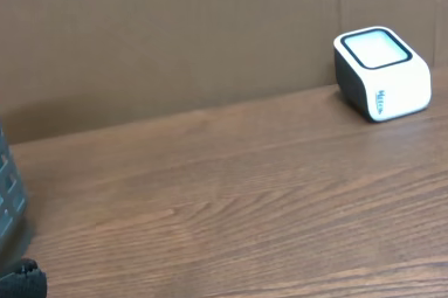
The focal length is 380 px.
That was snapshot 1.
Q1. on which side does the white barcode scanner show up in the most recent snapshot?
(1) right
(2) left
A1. (1) right

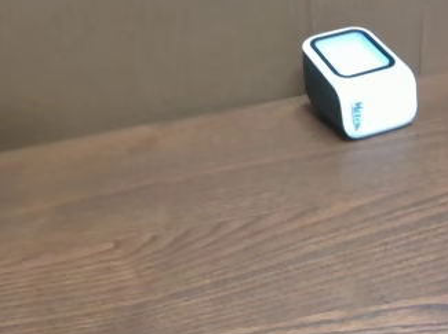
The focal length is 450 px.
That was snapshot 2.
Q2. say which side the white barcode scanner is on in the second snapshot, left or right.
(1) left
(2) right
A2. (2) right

